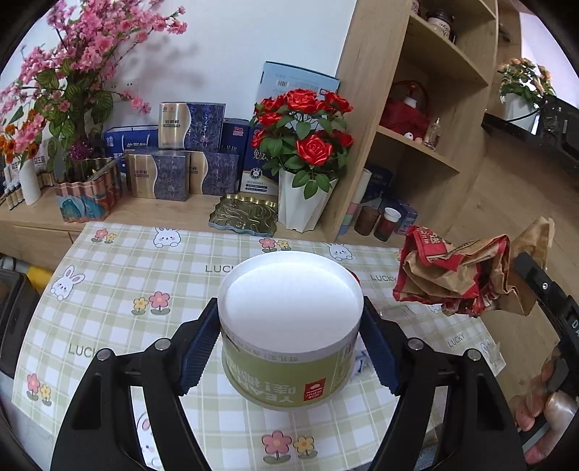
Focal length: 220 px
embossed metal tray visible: yes
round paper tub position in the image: (x=289, y=337)
